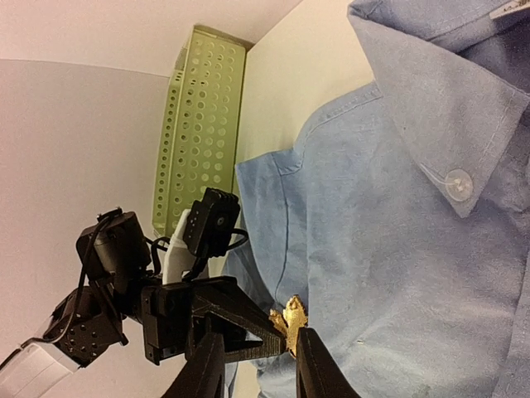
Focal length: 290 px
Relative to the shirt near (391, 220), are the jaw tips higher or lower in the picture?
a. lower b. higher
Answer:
a
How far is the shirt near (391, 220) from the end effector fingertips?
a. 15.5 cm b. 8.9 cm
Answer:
b
